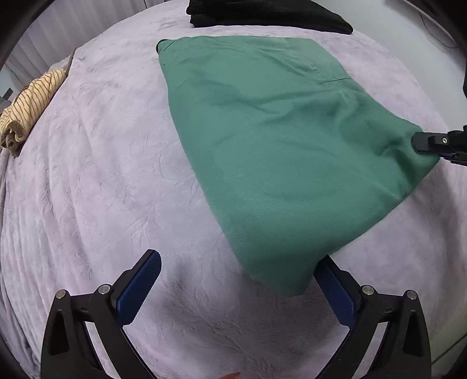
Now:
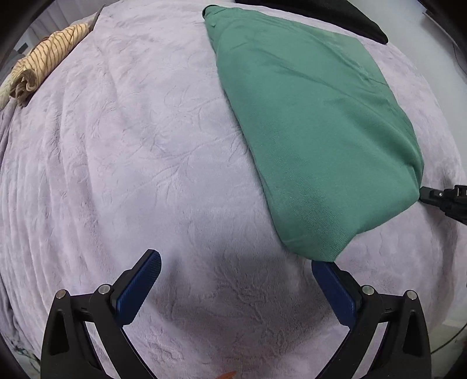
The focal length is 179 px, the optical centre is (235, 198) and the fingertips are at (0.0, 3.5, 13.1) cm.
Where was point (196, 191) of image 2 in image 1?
[165, 237]
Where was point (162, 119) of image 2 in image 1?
[129, 170]
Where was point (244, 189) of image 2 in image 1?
[207, 230]
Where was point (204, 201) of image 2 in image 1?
[172, 246]
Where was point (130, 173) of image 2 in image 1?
[110, 226]
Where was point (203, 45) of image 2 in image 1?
[160, 85]
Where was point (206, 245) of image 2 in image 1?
[178, 286]
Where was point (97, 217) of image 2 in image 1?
[90, 266]
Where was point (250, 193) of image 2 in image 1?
[213, 233]
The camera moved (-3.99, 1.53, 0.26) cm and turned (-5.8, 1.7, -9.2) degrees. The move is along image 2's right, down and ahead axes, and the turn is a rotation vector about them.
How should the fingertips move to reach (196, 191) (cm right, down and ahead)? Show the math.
In image 1: (165, 237)
Lens distortion: too large to triangulate
Depth by eye ≈ 15.1 cm
Right of the camera = (x − centre x) × depth ÷ focal length = (196 − 235) × 15.1 ÷ 179 = -3.3 cm
Down from the camera = (y − centre y) × depth ÷ focal length = (191 − 198) × 15.1 ÷ 179 = -0.6 cm
Offset = (right, down, depth) − fingertips = (-3.3, -0.6, 15.1) − (0.0, 3.5, 13.1) = (-3.3, -4.1, 2.0) cm
If I closed now, would that point be between the fingertips? no
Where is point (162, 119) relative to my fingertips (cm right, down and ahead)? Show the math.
In image 1: (129, 170)
Lens distortion: too large to triangulate
Depth by eye ≈ 16.6 cm
Right of the camera ≈ -7.8 cm
Down from the camera ≈ -8.4 cm
Offset = (right, down, depth) − fingertips = (-7.8, -8.4, 16.6) − (0.0, 3.5, 13.1) = (-7.8, -11.9, 3.5) cm
If I closed now, would that point be between the fingertips? no
